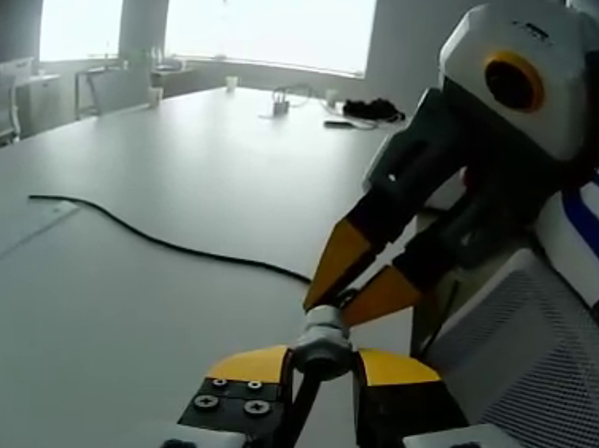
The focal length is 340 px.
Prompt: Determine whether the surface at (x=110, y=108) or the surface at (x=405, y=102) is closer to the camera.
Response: the surface at (x=110, y=108)

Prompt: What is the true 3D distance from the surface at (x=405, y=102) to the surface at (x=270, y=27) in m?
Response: approximately 1.2 meters

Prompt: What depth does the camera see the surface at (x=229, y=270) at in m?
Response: approximately 0.4 meters

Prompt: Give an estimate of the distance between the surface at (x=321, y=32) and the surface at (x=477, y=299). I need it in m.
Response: approximately 2.4 meters

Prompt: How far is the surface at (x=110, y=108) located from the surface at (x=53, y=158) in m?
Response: approximately 0.6 meters

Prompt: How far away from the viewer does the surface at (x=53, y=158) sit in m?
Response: approximately 0.7 meters

